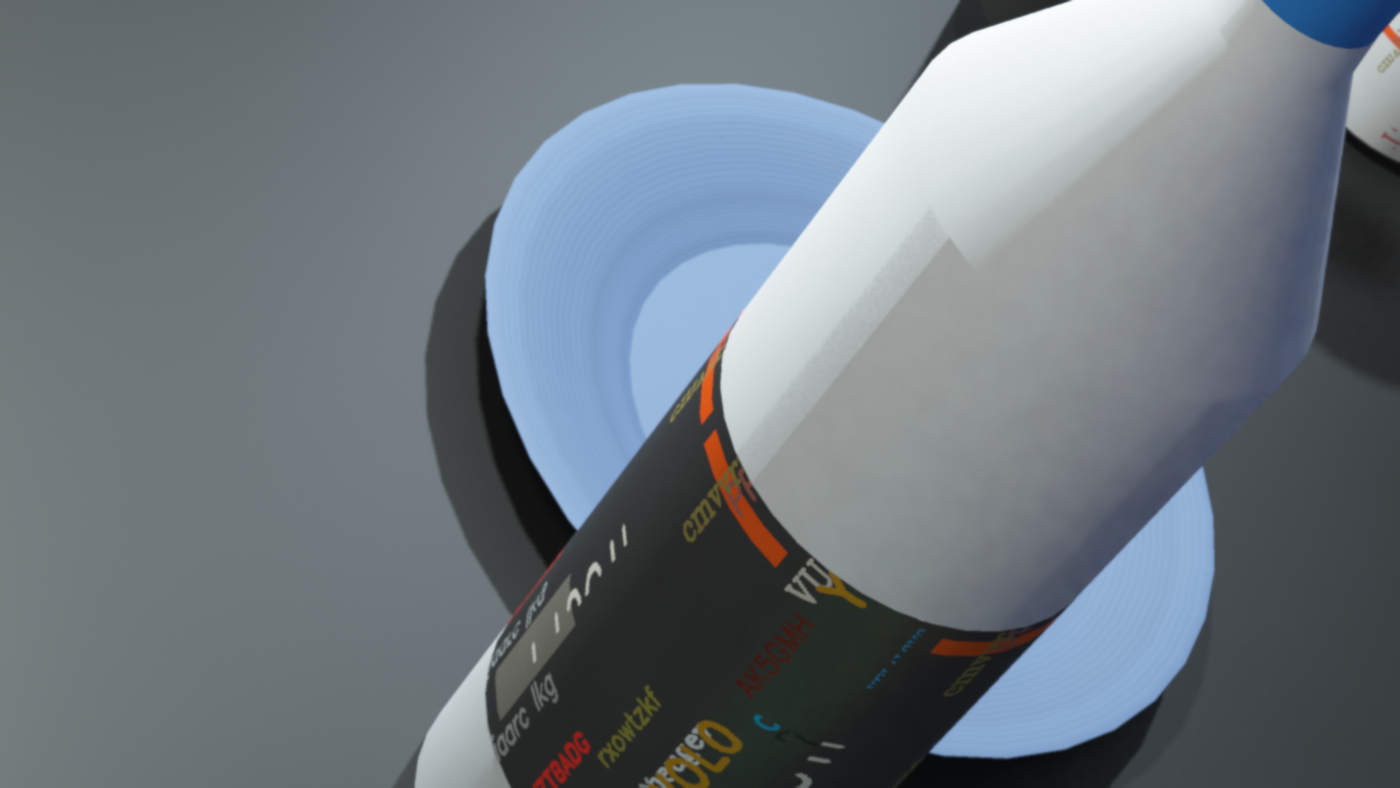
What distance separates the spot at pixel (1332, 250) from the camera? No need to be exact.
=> roughly 106 cm
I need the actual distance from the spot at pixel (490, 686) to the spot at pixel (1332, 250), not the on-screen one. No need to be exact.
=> roughly 41 cm
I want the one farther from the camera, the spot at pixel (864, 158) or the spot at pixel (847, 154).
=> the spot at pixel (847, 154)
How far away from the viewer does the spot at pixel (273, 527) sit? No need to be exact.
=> roughly 81 cm
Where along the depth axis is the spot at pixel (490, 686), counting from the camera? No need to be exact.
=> roughly 75 cm
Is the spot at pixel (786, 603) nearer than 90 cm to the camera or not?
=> yes
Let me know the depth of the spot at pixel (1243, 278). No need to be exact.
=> roughly 61 cm
